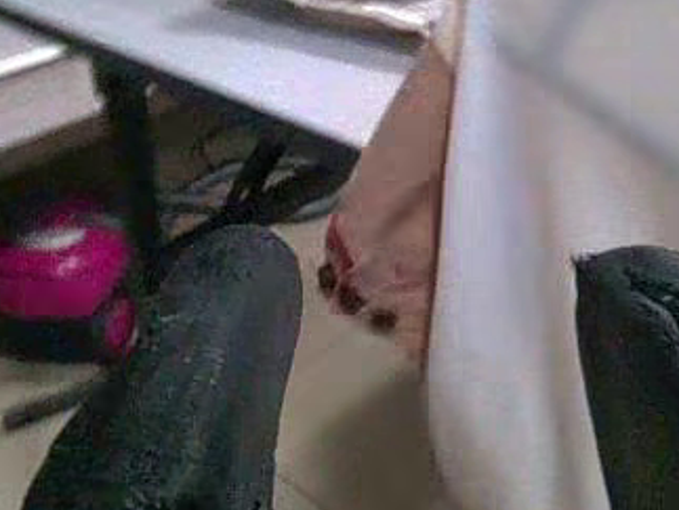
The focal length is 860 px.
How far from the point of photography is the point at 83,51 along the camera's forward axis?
1.748 feet

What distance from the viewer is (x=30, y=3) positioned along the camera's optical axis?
0.562 m

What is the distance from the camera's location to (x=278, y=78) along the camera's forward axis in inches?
18.03

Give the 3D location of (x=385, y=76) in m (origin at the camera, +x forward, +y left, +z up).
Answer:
(0.457, -0.025, 0.096)

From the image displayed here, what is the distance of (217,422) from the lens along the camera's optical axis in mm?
67

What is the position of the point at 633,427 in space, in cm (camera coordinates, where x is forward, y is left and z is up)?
(8.1, -2.8, -1.6)

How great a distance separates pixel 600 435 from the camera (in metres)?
0.094

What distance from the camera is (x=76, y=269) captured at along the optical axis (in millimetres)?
1160

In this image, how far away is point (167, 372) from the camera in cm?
7.0

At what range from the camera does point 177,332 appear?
7.4 cm

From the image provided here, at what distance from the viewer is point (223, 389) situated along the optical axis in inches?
2.75

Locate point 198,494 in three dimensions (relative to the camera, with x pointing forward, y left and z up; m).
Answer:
(0.062, 0.010, -0.017)
